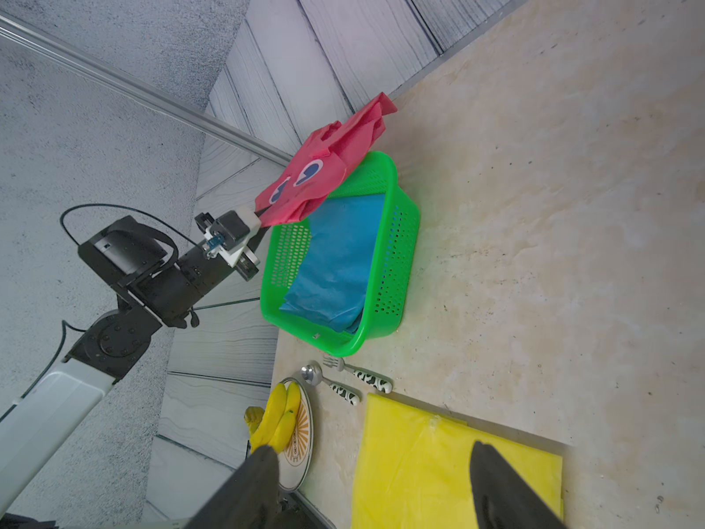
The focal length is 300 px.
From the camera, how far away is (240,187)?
78.0cm

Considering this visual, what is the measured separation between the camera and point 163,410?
68.3 centimetres

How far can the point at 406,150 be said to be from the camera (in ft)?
1.649

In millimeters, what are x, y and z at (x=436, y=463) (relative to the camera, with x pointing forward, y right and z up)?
(321, 96, -212)

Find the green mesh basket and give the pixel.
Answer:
[397, 256]

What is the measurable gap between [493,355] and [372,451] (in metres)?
0.217

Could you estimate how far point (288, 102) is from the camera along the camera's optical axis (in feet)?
2.214

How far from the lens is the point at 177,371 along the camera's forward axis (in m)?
0.696

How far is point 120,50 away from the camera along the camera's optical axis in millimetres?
647

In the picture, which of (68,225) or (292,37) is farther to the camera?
(68,225)

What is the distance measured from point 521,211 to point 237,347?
0.684 metres

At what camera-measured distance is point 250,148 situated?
756mm

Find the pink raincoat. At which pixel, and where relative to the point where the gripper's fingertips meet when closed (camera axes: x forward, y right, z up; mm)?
(319, 176), offset (314, -50, 163)

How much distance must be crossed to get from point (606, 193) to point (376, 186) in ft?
0.924

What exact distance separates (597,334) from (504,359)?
89 millimetres

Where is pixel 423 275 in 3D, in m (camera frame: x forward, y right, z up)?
(0.415, 0.103, -0.016)

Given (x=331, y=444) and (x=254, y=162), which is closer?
(x=331, y=444)

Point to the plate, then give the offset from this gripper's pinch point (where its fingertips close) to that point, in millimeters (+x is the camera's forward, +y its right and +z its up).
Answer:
[303, 440], offset (459, -98, -253)

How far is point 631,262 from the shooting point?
0.235m
